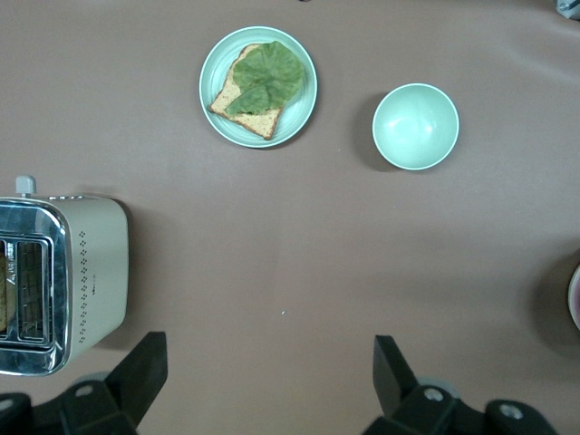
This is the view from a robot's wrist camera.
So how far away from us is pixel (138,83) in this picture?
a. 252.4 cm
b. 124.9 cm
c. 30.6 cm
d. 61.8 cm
d
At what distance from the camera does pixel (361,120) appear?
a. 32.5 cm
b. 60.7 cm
b
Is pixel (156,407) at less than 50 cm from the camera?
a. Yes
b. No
b
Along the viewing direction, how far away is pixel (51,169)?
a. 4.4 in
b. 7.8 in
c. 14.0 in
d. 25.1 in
d
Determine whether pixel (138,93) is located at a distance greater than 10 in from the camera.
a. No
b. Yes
b
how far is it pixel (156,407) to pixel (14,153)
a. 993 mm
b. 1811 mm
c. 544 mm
c
